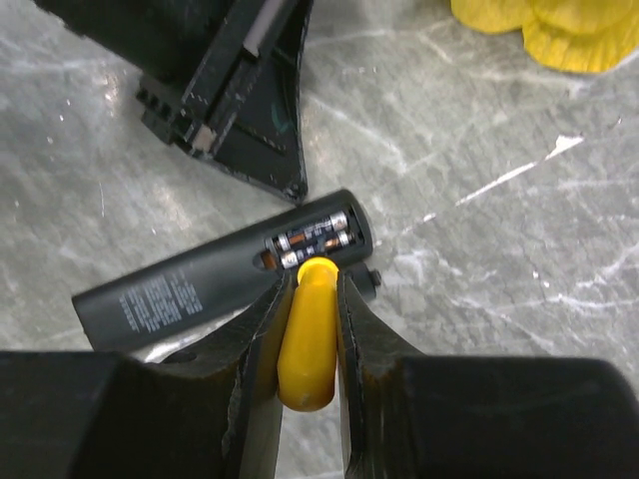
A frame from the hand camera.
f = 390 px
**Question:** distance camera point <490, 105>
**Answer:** about 26 centimeters

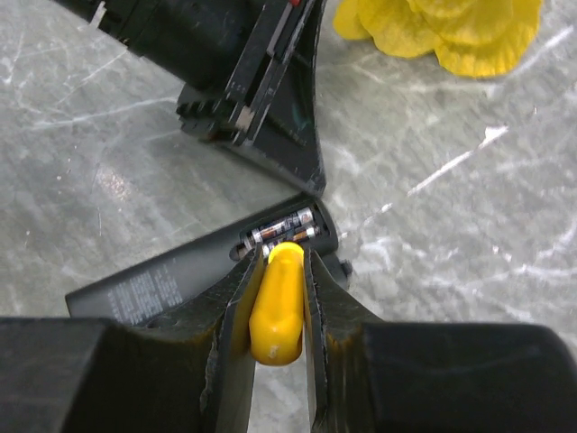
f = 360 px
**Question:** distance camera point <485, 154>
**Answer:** about 27 centimeters

